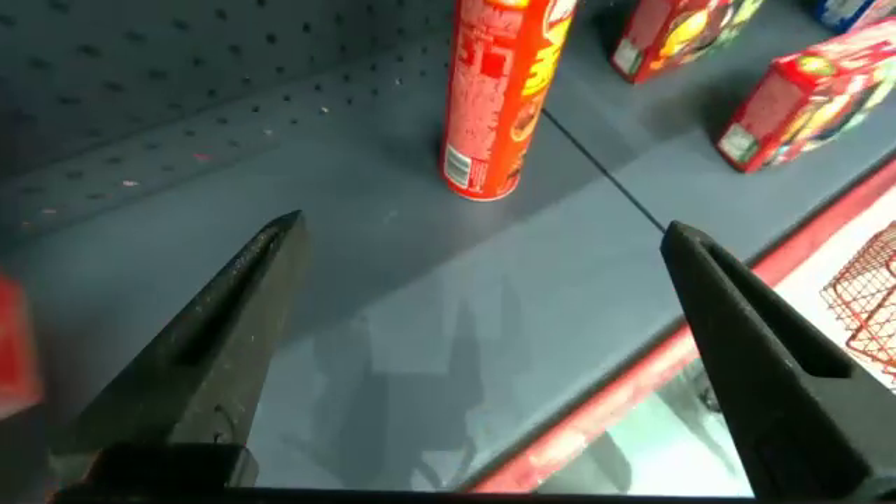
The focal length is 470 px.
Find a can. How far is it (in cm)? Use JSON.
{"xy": [508, 39], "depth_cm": 25.1}
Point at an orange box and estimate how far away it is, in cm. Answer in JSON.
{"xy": [826, 84], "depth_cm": 34.2}
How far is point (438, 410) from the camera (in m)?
0.283
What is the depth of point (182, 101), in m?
0.295
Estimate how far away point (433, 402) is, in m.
0.285
